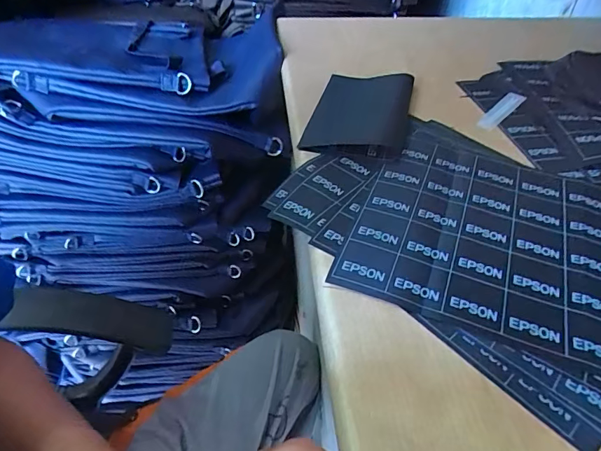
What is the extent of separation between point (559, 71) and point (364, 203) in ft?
1.079

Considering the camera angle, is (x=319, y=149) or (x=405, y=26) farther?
(x=405, y=26)

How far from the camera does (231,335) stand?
75.7 centimetres

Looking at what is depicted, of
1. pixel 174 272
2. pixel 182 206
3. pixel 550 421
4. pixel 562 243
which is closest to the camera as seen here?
pixel 550 421

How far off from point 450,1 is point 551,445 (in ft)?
4.113

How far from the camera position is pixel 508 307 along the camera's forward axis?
0.995 feet

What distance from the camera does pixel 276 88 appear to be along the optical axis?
60.8cm

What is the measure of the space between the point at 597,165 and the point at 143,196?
1.787ft

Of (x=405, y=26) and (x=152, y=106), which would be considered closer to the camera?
(x=152, y=106)

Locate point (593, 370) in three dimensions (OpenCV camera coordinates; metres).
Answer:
(0.185, 0.092, 0.273)

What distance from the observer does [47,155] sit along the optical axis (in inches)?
22.66

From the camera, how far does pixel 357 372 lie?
10.56 inches

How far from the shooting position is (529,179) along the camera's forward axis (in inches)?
16.01

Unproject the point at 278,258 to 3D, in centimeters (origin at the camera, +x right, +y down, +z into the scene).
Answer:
(-4.3, 6.4, 84.4)

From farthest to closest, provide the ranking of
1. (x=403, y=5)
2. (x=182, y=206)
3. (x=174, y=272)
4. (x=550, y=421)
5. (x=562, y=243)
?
(x=403, y=5), (x=174, y=272), (x=182, y=206), (x=562, y=243), (x=550, y=421)

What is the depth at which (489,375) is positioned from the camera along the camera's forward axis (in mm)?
271

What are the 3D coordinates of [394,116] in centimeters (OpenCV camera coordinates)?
(10.0, -11.6, 46.0)

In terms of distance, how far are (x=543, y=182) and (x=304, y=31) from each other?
453mm

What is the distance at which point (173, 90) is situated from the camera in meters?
0.582

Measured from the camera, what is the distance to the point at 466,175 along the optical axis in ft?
1.332

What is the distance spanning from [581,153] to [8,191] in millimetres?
704

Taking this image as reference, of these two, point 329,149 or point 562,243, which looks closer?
point 562,243

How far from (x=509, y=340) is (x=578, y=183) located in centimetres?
20.4
